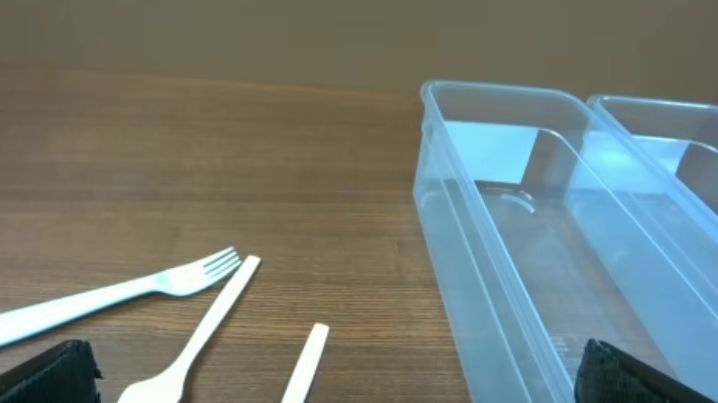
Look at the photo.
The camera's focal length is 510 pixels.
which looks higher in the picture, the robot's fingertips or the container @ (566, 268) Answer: the container @ (566, 268)
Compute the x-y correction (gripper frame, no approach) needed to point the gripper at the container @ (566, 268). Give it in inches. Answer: right 6.8 inches, then down 5.9 inches
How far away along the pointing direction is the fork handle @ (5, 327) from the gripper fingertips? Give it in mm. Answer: about 147 millimetres
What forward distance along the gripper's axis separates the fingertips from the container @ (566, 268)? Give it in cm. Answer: about 24.4 centimetres
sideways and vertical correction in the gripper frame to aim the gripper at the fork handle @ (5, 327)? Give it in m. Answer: left 0.189 metres, then down 0.124 metres
